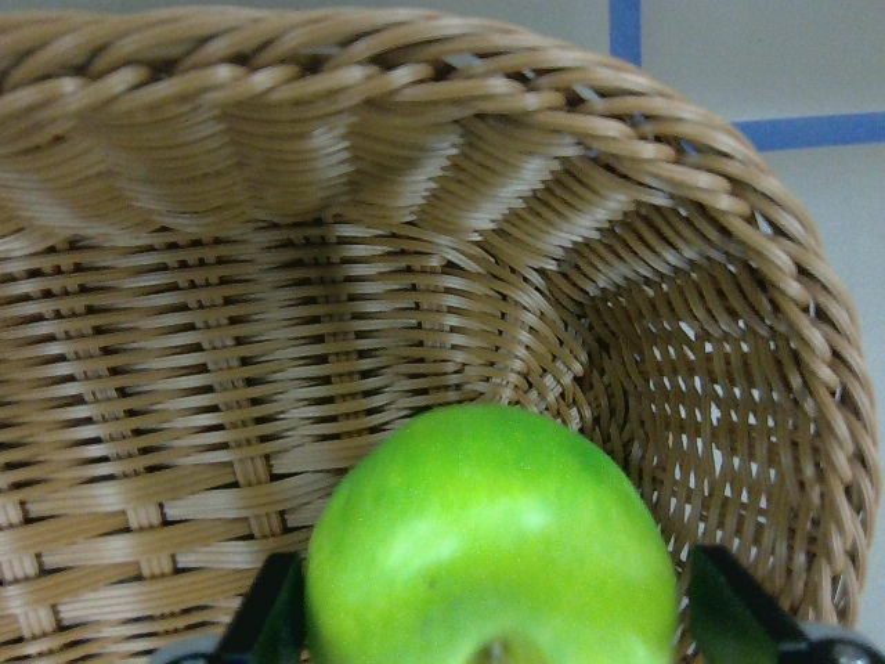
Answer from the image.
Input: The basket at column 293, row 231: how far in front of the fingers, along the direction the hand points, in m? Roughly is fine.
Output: 0.02 m.
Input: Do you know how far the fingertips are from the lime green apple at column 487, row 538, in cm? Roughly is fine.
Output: 3 cm.
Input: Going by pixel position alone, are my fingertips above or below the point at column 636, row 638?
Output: Above.
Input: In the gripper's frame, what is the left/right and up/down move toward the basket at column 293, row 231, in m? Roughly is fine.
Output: Left: 0.05 m and up: 0.08 m.
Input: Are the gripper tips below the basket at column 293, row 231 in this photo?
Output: Yes.
